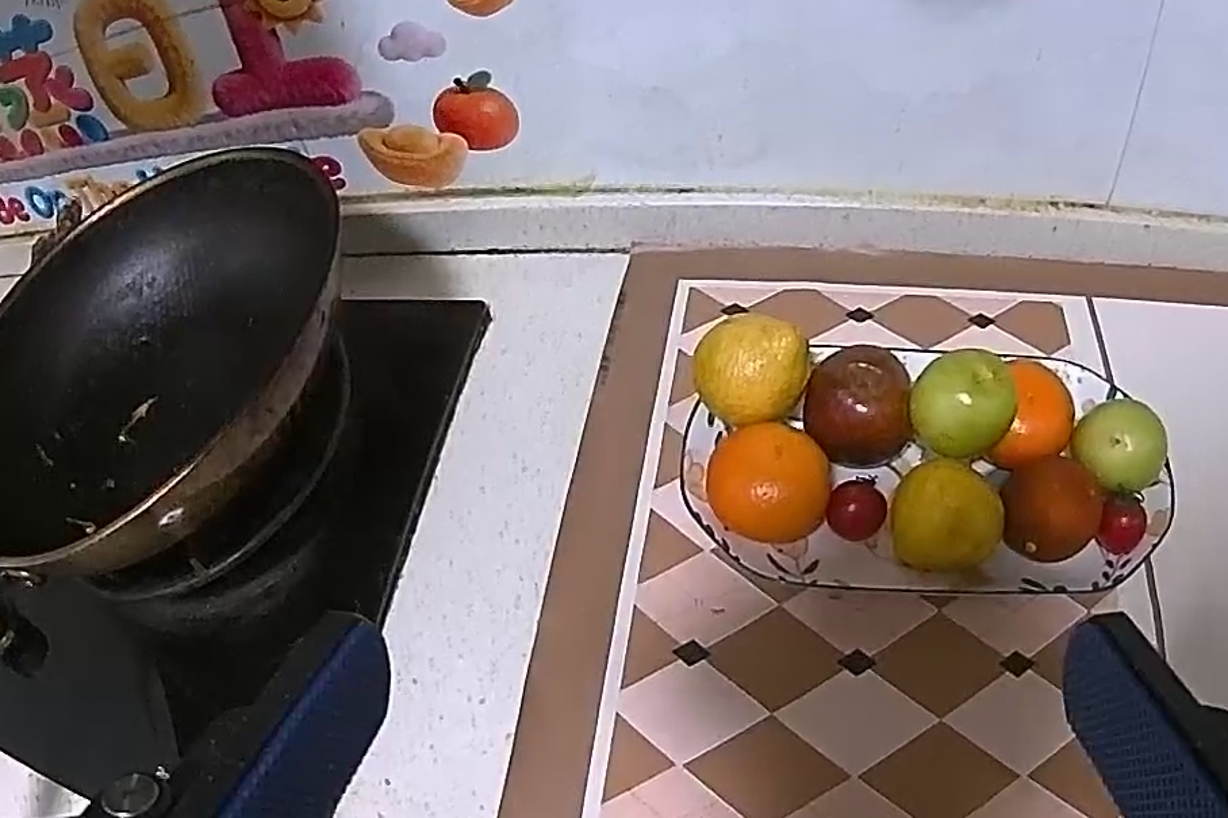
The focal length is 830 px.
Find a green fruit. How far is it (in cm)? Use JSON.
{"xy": [967, 394], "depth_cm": 38.7}
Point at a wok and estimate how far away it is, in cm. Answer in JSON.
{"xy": [133, 381], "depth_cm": 45.9}
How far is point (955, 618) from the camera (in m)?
0.405
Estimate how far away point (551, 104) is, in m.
0.527
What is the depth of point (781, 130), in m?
0.529
